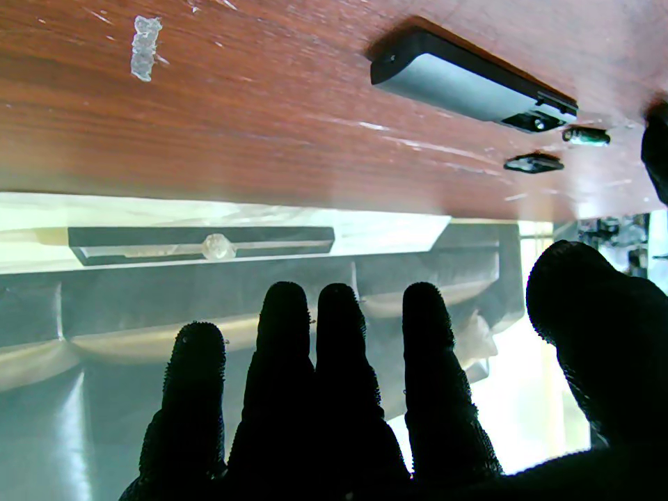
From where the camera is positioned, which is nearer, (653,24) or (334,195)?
(653,24)

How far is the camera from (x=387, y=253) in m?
0.74

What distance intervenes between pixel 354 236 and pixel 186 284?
0.30 m

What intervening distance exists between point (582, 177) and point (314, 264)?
41.3 centimetres

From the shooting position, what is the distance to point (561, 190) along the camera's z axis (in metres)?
0.53

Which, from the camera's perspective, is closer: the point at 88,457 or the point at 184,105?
the point at 184,105

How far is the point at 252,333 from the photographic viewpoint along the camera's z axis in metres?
0.59

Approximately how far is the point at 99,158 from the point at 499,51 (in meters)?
0.32

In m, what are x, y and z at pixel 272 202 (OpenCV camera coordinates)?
(-0.089, -0.070, 0.564)

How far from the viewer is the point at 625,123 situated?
0.28 m

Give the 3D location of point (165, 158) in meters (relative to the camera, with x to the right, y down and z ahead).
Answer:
(-0.145, -0.080, 0.338)

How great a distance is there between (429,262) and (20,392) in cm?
68.0

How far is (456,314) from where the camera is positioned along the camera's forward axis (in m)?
0.85

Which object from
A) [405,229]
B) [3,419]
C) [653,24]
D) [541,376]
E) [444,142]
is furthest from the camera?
[541,376]

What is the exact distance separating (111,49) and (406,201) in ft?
1.54

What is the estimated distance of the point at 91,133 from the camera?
0.28m

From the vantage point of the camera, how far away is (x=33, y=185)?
41.7cm

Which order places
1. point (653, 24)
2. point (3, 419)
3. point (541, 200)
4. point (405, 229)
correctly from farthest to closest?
point (405, 229) → point (541, 200) → point (3, 419) → point (653, 24)

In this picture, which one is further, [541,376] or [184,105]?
[541,376]

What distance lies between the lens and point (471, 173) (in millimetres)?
425

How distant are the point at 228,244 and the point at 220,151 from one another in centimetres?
27.1

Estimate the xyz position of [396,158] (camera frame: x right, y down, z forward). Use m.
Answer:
(0.060, -0.087, 0.355)

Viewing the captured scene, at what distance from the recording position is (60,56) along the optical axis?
0.18 metres
